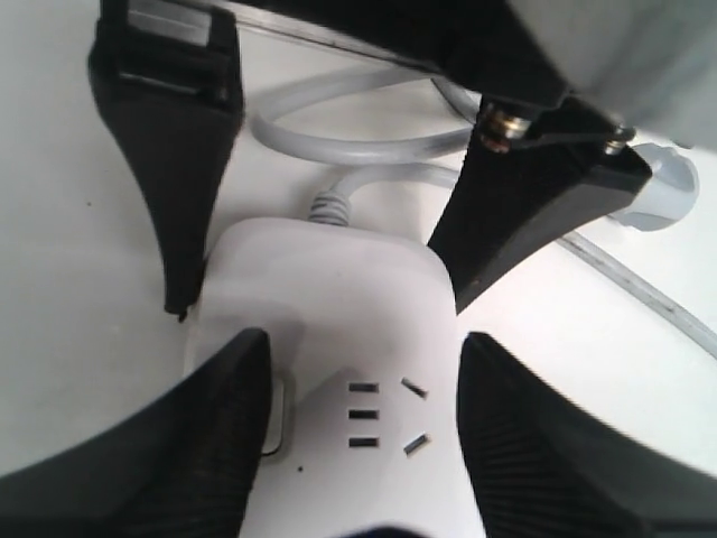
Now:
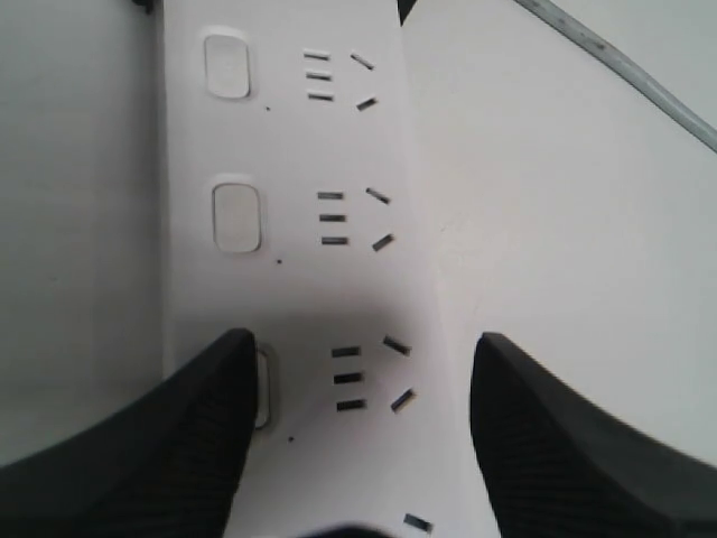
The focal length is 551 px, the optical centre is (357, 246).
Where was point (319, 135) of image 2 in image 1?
[358, 496]
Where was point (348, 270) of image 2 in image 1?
out of view
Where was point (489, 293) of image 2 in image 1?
out of view
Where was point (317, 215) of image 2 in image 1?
out of view
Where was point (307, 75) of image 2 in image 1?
[349, 415]
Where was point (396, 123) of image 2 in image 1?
[448, 467]
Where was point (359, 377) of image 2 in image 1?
moved
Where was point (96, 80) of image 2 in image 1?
[112, 394]
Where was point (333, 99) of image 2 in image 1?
[377, 443]
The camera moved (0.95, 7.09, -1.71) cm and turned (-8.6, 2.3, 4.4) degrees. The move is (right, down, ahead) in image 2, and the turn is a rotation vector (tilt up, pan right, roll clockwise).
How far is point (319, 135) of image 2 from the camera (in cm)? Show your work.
Same point in image 1: (358, 496)
Lens distortion: small
Without the rotation = (358, 496) rotated by (8.6, -2.3, -4.4) degrees = (351, 402)
Disparity in y = 402 - 135 = 267 px
Pixels from centre = 402 - 246 = 156 px
Depth = (focal length · move down - pixels from centre · move ahead) / disparity = (551 · 7.09 - 156 · (-1.71)) / 267 = (3906.59 - (-266.76)) / 267 = 4173.35 / 267 = 15.6 cm
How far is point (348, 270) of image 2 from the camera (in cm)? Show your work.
Same point in image 1: out of view, so can't triangulate
Estimated depth ≈ 15.0 cm
